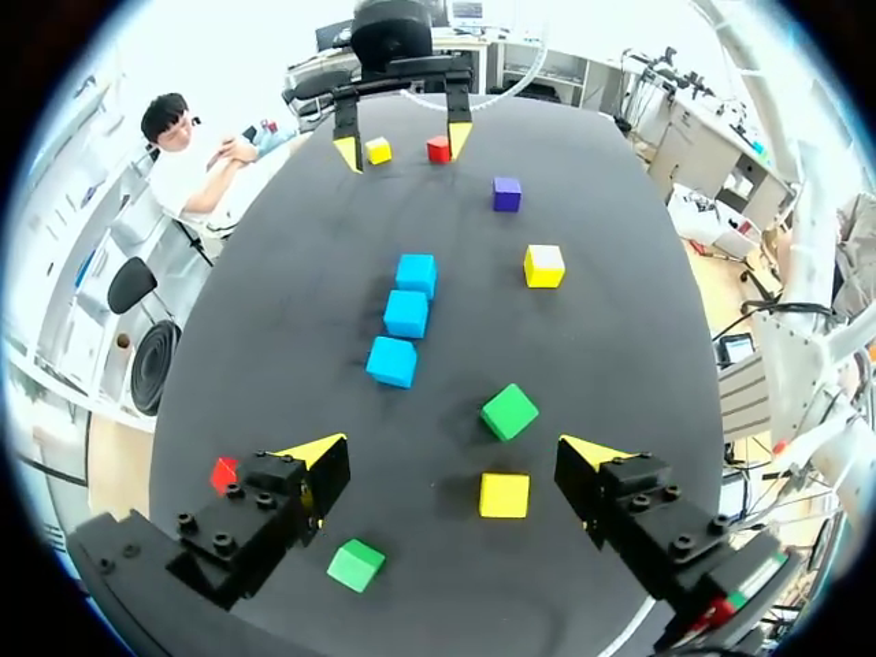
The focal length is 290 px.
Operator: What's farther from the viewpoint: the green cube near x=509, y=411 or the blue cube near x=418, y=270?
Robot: The blue cube lies farther out.
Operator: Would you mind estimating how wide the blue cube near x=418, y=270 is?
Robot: I'd put it at 3.4 centimetres.
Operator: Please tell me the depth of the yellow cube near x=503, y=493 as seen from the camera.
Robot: Roughly 17.2 centimetres.
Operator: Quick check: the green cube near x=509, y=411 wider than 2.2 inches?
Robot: no
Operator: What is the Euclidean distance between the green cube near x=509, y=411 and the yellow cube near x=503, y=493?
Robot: Roughly 5.9 centimetres.
